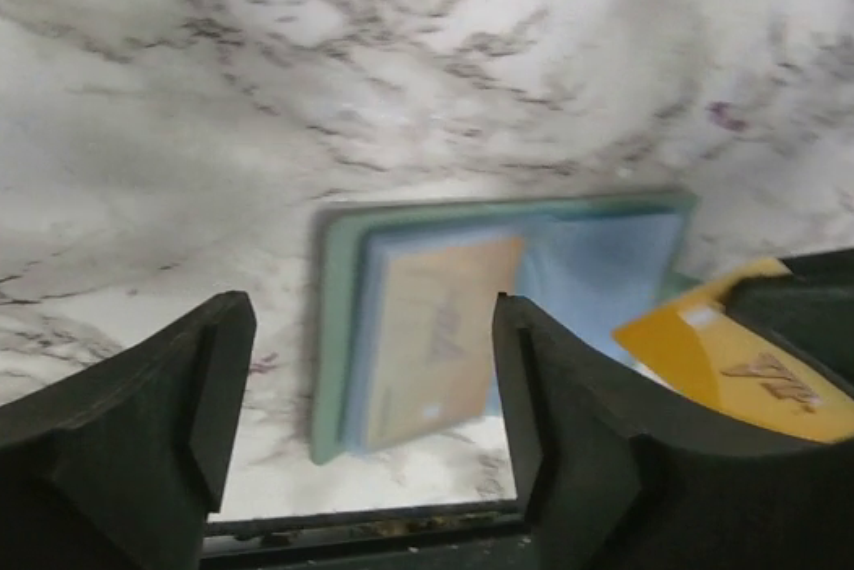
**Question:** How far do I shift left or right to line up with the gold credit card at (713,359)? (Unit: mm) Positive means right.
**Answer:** 102

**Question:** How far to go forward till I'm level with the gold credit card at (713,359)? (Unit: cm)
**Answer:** 1.1

